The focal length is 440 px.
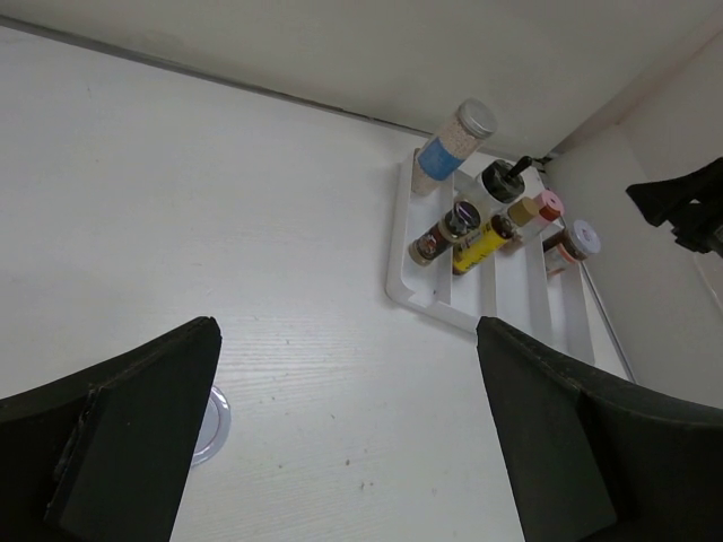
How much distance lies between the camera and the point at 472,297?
63.6 centimetres

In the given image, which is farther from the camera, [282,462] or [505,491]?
[505,491]

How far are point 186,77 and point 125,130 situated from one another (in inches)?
4.98

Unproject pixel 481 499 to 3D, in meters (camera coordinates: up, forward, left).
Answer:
(-0.252, 0.497, -0.133)

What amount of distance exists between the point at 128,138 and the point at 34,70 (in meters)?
0.111

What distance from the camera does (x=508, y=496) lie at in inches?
20.39

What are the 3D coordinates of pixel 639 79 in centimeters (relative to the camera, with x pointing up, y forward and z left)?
(36.2, 80.0, -50.4)

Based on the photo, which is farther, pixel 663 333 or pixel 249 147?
pixel 663 333

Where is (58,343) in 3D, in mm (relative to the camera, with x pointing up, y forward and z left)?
(-54, 359, 251)

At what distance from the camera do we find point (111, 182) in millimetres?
443

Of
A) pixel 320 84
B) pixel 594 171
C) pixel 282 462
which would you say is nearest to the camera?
pixel 282 462

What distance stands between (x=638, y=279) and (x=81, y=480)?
0.928 metres

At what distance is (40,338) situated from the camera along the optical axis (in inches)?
13.96

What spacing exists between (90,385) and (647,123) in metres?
1.005

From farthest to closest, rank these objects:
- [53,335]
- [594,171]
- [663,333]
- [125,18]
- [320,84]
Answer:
1. [594,171]
2. [663,333]
3. [320,84]
4. [125,18]
5. [53,335]

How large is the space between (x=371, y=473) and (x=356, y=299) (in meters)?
0.194

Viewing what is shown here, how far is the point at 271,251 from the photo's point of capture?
0.503m

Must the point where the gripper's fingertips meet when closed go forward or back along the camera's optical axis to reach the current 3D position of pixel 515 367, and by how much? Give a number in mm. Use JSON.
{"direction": "back", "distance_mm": 36}

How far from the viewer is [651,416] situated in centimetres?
6.5

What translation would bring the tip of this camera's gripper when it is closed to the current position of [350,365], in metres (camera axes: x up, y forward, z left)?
(-0.081, 0.340, 0.009)

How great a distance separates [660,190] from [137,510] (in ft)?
2.032

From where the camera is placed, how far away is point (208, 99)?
55.7 centimetres

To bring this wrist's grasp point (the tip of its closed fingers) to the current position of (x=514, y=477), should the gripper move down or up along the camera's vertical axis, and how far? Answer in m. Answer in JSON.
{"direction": "down", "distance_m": 0.037}

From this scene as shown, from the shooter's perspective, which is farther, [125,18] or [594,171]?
[594,171]

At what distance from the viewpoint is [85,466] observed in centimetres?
7.9

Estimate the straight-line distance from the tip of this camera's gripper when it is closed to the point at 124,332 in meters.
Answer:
0.317

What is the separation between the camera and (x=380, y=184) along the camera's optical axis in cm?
65.0
